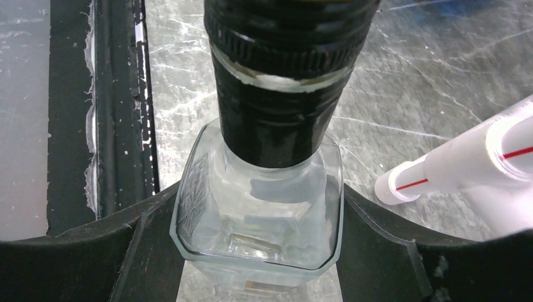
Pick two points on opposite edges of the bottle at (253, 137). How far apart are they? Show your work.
Physical span ≈ 6.3 cm
Edges: (201, 130), (339, 151)
Span in the image = √((339 − 201)² + (151 − 130)²) = 140 px
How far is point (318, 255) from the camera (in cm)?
9.9
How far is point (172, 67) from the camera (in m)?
0.345
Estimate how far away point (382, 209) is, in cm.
9.5
